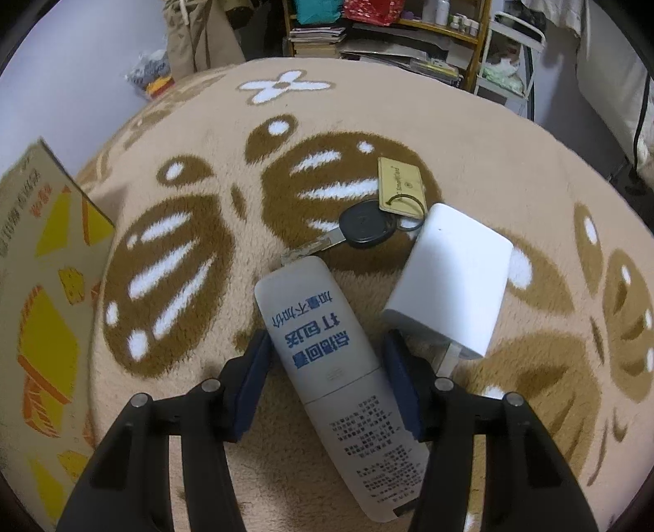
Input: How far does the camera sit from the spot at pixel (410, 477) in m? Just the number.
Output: 0.077
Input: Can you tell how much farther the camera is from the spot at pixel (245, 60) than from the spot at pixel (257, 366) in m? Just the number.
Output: 0.610
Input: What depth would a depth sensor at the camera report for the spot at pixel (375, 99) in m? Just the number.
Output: 0.202
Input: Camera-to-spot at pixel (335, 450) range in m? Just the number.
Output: 0.086
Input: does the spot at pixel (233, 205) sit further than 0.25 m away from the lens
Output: nope
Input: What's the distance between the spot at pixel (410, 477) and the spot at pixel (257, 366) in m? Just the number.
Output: 0.083
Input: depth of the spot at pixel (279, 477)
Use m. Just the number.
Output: 0.088
